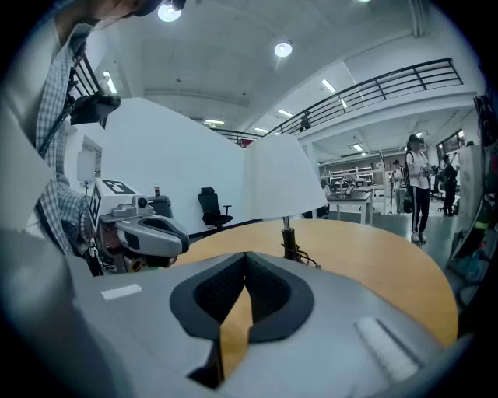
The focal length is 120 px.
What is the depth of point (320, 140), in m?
2.95
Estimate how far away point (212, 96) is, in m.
4.25
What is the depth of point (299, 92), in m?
3.72
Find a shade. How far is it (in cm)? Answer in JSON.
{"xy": [282, 179], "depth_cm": 19.2}
